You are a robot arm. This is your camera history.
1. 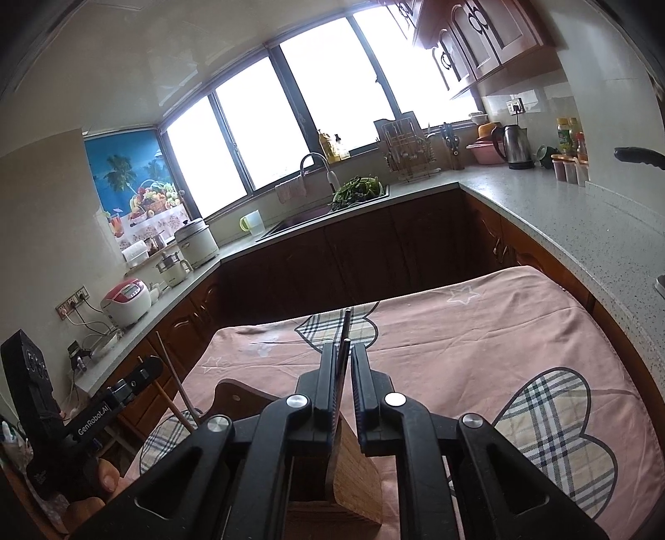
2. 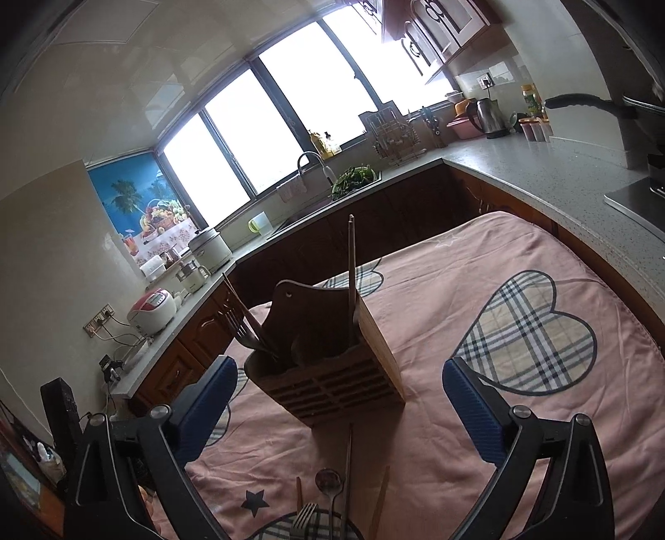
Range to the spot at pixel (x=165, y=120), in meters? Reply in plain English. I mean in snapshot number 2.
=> Its depth is about 1.63 m.
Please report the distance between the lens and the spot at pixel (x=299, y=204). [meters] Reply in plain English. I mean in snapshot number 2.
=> The spot at pixel (x=299, y=204) sits about 1.93 m away.
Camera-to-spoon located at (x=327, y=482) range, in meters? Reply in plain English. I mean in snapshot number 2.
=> Estimated at 0.22 m.
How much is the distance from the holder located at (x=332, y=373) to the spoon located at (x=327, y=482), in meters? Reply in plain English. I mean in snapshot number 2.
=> Roughly 0.13 m.
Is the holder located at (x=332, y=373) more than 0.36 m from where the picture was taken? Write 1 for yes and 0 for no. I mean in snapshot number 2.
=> 0
